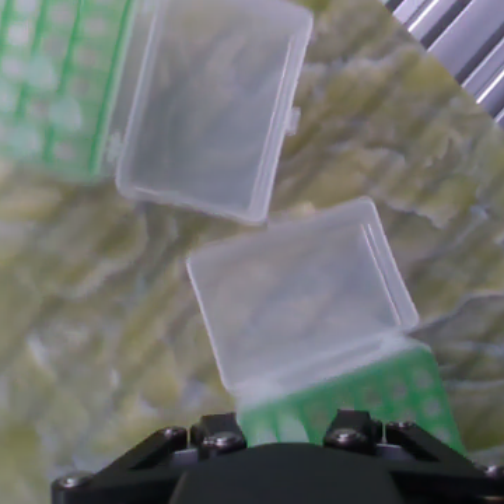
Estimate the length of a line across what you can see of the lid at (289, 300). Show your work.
Actual size ≈ 16.0 cm
Edges: (207, 326), (397, 267)
Apparent size = √((397 - 207)² + (326 - 267)²) = 199 px
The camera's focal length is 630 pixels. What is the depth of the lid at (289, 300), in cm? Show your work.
Distance from the camera = focal length · actual size / apparent size = 630 · 16.0 / 199 = 50.7 cm
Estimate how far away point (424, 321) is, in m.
0.52
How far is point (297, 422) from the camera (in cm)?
37.4
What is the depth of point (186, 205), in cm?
47.4
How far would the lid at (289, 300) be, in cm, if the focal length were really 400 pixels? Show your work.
Distance from the camera = focal length · actual size / apparent size = 400 · 16.0 / 199 = 32.2 cm
